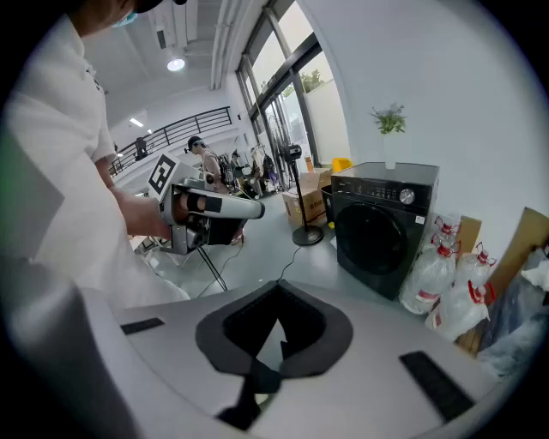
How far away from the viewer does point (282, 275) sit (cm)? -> It's roughly 121.5 cm from the lens.
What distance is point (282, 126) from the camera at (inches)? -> About 100.3 in from the camera.
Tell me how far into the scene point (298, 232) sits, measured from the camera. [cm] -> I'd estimate 170.9 cm.
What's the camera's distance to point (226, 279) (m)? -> Close to 1.333 m.
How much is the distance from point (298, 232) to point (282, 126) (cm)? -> They're about 241.2 cm apart.
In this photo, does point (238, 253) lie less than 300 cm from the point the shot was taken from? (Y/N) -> Y.
